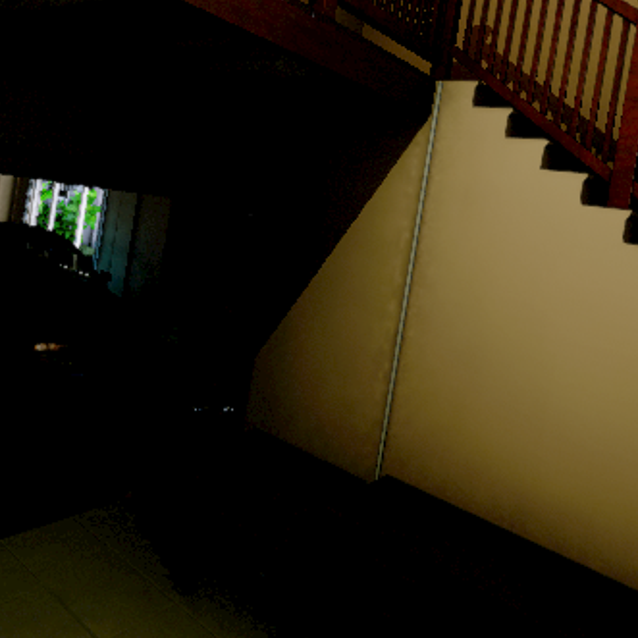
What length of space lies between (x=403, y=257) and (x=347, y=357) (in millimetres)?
691

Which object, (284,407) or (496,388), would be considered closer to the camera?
(496,388)

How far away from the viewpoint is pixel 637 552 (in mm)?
3104

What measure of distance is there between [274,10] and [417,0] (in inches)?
48.3

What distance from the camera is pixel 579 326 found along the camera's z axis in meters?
3.13

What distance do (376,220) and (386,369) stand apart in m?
0.84

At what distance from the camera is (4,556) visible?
3.54 m

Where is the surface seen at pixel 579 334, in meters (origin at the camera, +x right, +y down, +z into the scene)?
(1.17, 0.03, 3.14)

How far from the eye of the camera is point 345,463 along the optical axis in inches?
153

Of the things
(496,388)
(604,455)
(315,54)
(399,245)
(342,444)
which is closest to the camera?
(315,54)

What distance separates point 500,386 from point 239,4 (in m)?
2.25

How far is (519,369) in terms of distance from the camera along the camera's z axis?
3.30 metres

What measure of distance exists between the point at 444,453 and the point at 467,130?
171 centimetres

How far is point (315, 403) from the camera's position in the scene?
3968mm

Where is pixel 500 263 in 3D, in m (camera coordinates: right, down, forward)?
(0.89, -0.31, 3.30)

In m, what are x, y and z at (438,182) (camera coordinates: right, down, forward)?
(0.64, -0.77, 3.43)

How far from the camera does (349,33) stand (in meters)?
2.62

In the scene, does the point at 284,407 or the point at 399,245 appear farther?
the point at 284,407

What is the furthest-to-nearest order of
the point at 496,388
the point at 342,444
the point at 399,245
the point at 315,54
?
1. the point at 342,444
2. the point at 399,245
3. the point at 496,388
4. the point at 315,54

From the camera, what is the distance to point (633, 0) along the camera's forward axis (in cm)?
418

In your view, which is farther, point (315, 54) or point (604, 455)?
point (604, 455)

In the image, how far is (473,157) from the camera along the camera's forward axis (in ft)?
10.9

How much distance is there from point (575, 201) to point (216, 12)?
197cm
